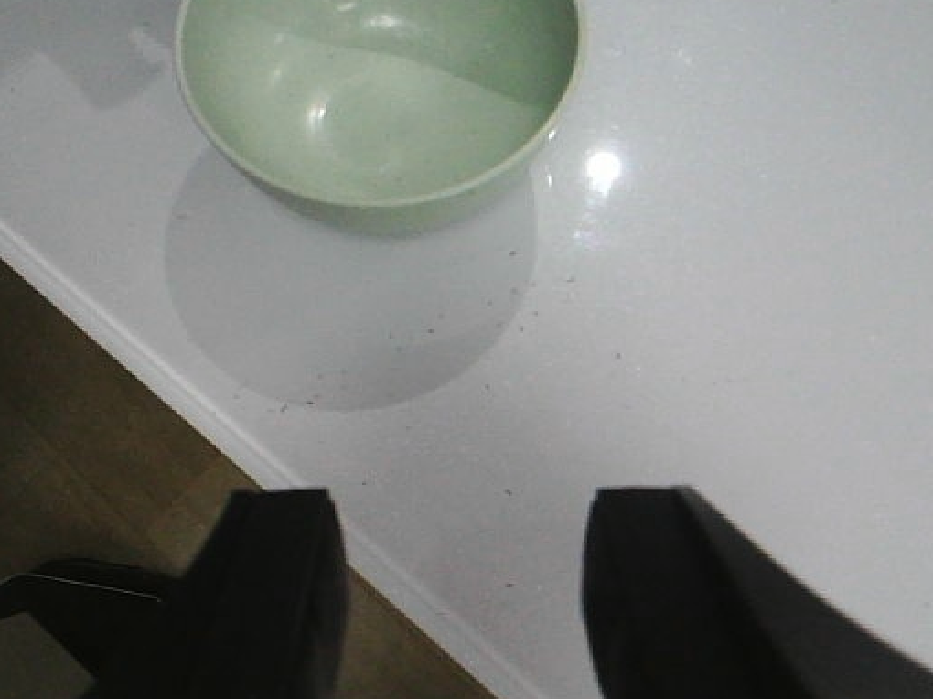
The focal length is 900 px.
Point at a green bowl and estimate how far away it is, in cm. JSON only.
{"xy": [379, 50], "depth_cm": 35.1}
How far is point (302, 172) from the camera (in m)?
0.33
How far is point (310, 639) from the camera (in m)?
0.09
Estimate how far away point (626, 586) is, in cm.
9.2
